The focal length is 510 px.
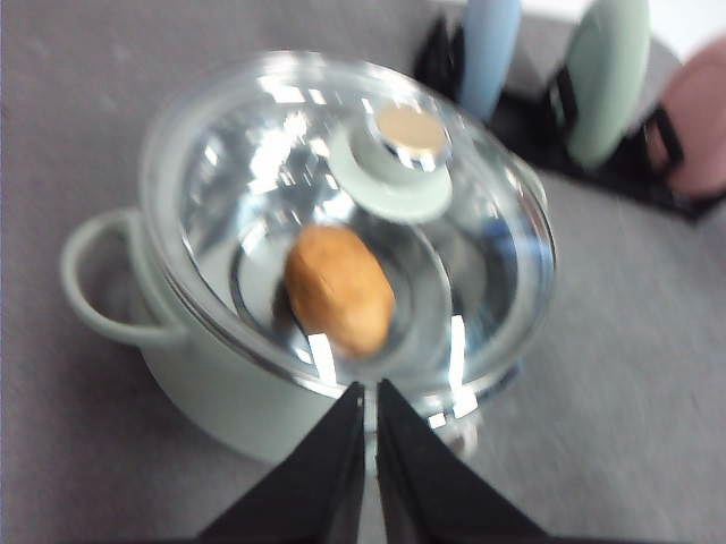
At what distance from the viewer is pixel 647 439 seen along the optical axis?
1.485 feet

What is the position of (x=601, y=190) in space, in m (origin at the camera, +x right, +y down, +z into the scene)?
(0.280, -0.101, 0.647)

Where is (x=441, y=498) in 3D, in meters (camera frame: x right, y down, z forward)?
(0.009, 0.034, 0.077)

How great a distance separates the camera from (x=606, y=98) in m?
0.52

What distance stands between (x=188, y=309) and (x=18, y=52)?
38.4 centimetres

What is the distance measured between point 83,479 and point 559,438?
0.34m

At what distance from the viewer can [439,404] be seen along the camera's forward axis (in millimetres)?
247

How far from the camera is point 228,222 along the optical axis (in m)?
0.35

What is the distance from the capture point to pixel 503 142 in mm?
598

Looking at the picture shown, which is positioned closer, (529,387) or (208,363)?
(208,363)

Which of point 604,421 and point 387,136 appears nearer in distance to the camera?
point 387,136

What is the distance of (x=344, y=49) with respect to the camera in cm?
62.8

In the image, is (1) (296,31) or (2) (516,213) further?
(1) (296,31)

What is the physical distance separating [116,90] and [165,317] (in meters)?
0.32

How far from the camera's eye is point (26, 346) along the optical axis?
1.063 feet

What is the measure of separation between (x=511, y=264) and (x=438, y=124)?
0.12 metres

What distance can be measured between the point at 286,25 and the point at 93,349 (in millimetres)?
448

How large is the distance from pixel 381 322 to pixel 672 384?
34.9cm

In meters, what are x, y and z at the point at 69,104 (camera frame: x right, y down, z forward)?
(-0.260, -0.141, 0.437)

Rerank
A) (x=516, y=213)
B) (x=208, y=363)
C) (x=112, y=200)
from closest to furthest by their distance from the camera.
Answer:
(x=208, y=363) < (x=516, y=213) < (x=112, y=200)

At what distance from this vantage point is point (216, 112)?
30.2cm

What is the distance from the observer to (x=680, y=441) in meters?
0.46

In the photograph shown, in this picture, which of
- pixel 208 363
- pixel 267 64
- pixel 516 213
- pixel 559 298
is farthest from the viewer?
pixel 559 298
